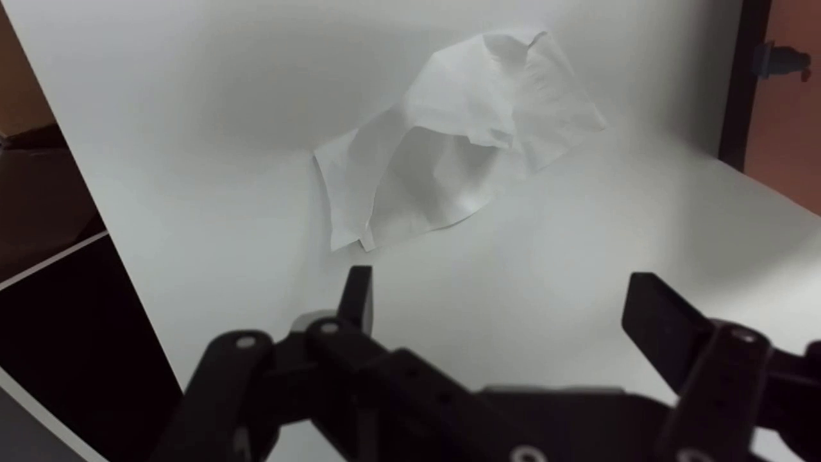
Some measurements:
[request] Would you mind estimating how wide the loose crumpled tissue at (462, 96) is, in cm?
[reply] I'd say 10.7 cm.
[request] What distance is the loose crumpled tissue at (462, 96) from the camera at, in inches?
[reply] The depth is 13.5 in.
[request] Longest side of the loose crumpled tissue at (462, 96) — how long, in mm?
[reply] That's around 216 mm.
